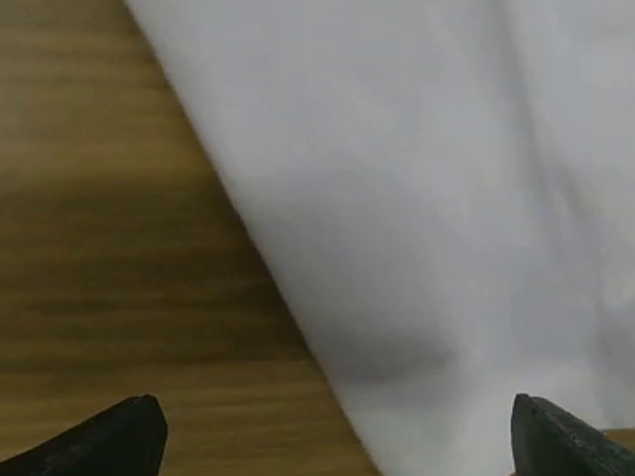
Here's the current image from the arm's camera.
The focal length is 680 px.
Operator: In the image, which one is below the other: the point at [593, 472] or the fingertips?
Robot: the point at [593, 472]
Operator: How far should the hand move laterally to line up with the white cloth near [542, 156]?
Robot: 4.5 cm right
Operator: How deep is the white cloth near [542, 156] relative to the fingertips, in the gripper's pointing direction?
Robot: 4.1 cm
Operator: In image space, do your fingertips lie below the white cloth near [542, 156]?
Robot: yes
